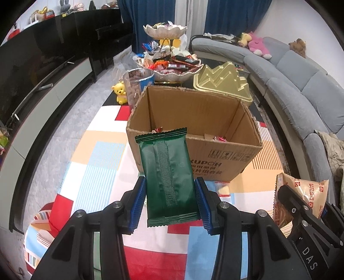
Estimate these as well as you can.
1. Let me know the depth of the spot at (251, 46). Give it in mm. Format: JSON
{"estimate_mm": 1438}
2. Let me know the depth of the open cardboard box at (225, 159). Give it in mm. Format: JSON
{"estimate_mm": 221}
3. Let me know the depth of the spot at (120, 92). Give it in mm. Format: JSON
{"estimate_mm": 441}
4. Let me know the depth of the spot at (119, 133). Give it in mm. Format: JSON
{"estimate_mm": 396}
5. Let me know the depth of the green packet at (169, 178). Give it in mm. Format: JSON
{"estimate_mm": 117}
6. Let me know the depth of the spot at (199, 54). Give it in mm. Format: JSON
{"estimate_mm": 1493}
